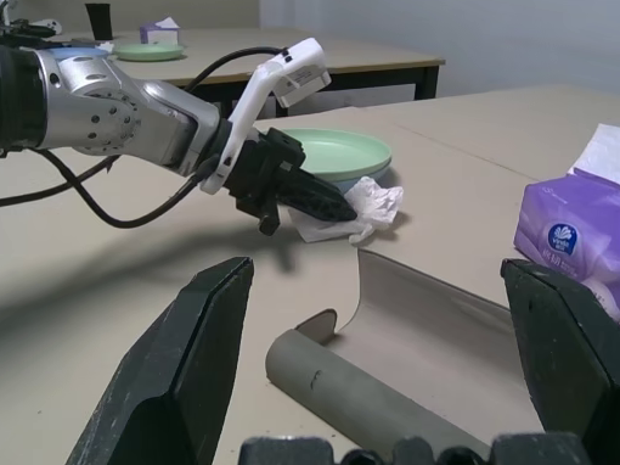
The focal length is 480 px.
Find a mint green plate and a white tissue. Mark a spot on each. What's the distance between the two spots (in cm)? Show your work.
Mint green plate: pixel (146, 52), depth ≈ 135.4 cm
White tissue: pixel (376, 203), depth ≈ 42.0 cm
Gap across the image ≈ 73.3 cm
Depth gap = 135.4 - 42.0 = 93.4 cm
Distance = √(gap across the image² + depth gap²) = √(73.3² + 93.4²) = 118.7 cm
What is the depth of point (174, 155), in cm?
34.2
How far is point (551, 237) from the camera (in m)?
0.361
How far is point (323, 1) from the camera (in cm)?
260.0
